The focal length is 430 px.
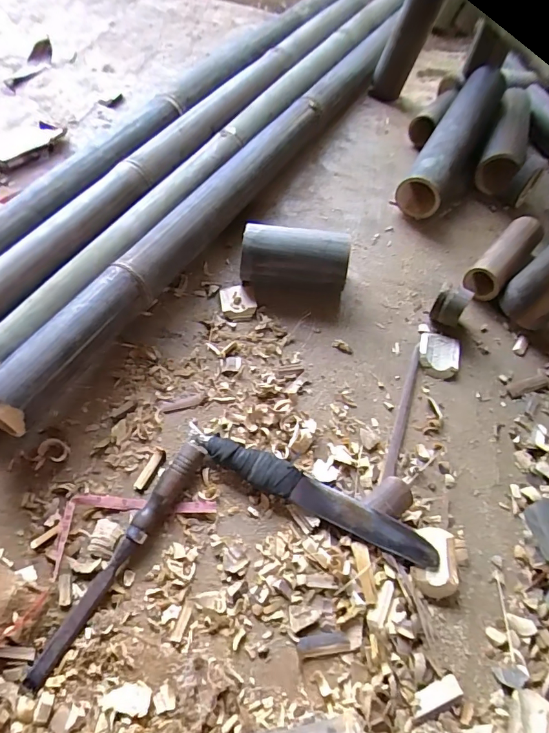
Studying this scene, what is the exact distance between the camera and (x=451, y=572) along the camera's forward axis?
16.38 inches

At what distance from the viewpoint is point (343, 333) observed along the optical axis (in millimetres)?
572

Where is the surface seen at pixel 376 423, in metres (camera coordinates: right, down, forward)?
(0.121, 0.068, 0.507)

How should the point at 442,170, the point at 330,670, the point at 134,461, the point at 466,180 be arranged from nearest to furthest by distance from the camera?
the point at 330,670, the point at 134,461, the point at 442,170, the point at 466,180

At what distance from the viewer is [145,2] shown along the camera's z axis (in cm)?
97.0

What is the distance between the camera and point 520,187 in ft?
2.25

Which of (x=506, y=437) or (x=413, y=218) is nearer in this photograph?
(x=506, y=437)

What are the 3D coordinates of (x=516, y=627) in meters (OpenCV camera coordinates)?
(0.229, 0.247, 0.404)

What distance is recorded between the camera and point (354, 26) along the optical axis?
37.55 inches

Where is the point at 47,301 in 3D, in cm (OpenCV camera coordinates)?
(-25.9, -7.4, 48.9)

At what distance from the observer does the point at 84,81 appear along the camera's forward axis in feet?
2.73

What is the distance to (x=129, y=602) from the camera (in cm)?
40.0

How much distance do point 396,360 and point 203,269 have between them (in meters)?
0.30

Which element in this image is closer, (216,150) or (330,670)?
(330,670)

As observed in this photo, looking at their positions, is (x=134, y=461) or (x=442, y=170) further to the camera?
(x=442, y=170)

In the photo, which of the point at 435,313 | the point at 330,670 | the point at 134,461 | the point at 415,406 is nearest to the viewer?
the point at 330,670

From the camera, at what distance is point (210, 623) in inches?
15.56

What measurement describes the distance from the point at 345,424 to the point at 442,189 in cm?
43.2

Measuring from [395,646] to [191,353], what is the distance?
378 mm

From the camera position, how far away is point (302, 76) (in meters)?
0.80

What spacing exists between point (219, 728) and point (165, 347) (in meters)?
0.39

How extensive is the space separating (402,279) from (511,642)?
448mm

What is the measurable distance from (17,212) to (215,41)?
699 mm
